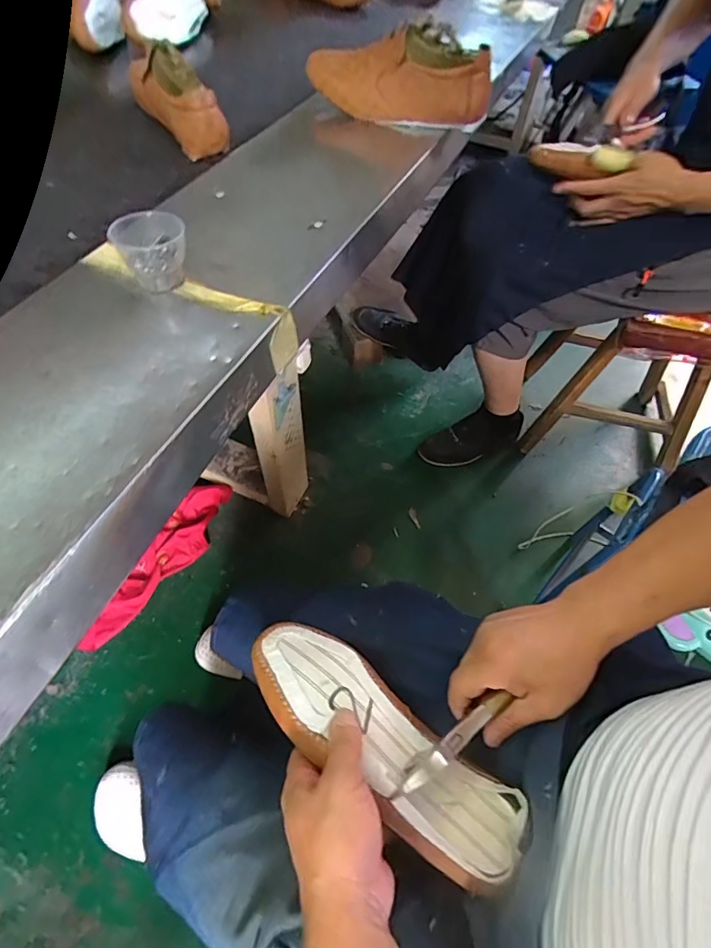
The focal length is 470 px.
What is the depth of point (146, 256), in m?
0.42
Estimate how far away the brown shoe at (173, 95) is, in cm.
69.1
